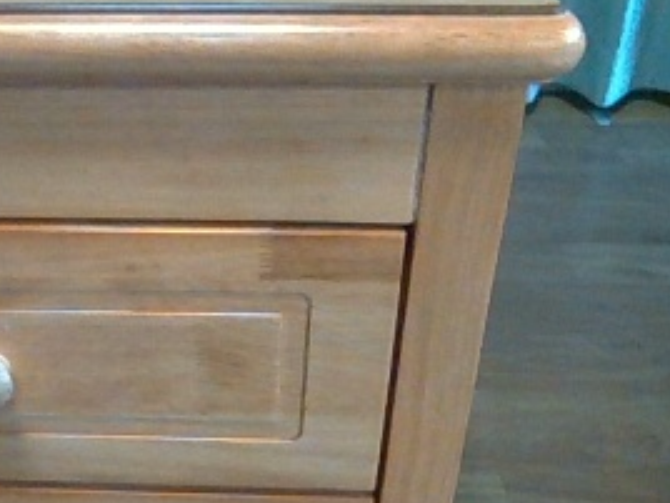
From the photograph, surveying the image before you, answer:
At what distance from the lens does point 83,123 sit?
1.255ft

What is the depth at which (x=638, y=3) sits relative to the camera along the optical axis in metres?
1.562

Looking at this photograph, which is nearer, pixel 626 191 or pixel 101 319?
pixel 101 319

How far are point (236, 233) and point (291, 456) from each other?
122 mm

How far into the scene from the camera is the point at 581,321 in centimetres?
109.9

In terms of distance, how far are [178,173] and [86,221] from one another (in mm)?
47

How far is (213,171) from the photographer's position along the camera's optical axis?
15.68 inches

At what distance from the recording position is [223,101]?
38.3cm

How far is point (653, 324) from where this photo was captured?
43.45 inches

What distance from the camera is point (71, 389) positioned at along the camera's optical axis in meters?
0.444

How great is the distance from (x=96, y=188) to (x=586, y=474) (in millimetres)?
618

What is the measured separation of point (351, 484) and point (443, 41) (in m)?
0.219

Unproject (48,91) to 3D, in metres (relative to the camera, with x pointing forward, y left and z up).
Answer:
(0.374, 0.110, 0.062)

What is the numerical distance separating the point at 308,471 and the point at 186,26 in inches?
8.80

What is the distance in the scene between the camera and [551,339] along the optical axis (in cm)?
106.7

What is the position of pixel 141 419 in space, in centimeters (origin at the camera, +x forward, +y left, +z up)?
(45.6, 9.1, -7.8)

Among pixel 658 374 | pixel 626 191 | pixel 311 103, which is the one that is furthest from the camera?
pixel 626 191

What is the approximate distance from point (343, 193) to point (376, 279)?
0.042 metres

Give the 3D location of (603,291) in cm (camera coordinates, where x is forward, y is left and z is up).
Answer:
(115.3, -28.8, -4.5)

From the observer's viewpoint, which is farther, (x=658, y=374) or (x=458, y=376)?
(x=658, y=374)

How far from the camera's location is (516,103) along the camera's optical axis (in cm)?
39.5

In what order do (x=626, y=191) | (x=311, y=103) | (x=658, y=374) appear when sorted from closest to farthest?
(x=311, y=103) < (x=658, y=374) < (x=626, y=191)
